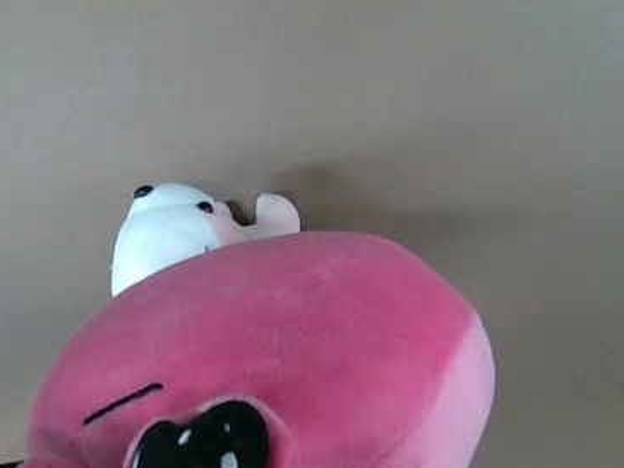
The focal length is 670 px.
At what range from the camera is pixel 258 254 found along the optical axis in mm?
233

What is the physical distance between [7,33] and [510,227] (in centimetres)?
46.2

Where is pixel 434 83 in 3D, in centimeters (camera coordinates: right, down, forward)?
(8.7, -10.7, 50.0)

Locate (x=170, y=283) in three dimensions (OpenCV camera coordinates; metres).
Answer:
(-0.051, 0.018, 0.233)

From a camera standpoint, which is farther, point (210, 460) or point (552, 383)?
point (552, 383)

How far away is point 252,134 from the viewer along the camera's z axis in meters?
0.549

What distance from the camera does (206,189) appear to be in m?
0.574

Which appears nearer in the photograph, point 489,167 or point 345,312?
point 345,312

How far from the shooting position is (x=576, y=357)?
1.705ft

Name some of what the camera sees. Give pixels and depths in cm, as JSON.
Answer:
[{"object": "pale pink plush", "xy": [175, 232], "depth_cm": 42.1}]

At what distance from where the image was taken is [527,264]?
51.3cm

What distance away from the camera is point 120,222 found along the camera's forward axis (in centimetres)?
60.8

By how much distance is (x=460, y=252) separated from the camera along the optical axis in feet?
1.723

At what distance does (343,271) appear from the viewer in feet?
0.722

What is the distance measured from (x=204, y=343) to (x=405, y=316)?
6.4 cm

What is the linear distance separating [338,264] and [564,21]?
0.326m

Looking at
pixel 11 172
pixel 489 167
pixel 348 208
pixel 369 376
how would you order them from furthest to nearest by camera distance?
pixel 11 172
pixel 348 208
pixel 489 167
pixel 369 376

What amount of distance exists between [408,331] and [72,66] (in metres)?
0.477
